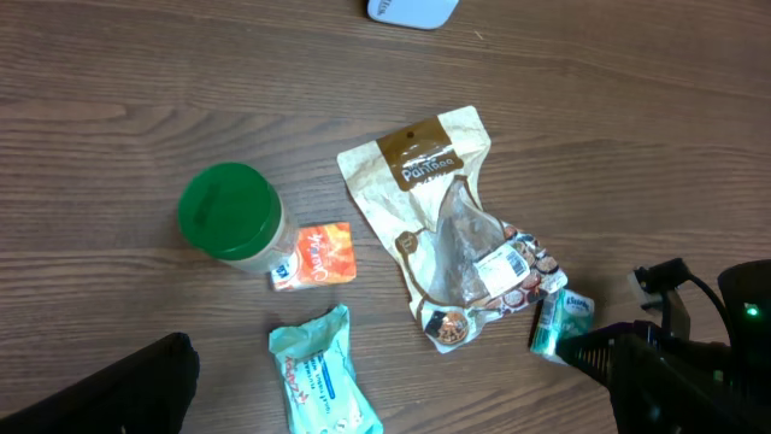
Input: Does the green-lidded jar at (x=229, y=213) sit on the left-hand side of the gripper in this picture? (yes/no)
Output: yes
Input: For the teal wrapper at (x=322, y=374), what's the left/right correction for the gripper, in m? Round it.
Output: left by 0.05 m
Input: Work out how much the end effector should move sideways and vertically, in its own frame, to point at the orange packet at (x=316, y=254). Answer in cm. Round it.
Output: left by 6 cm, down by 11 cm
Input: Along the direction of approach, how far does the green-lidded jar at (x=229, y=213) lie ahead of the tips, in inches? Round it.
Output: 7 in
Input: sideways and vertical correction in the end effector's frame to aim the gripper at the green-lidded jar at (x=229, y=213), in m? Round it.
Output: left by 0.11 m, down by 0.04 m
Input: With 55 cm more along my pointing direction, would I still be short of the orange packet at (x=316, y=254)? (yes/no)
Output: no
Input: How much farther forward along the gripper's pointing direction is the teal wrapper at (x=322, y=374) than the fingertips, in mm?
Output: 166 mm
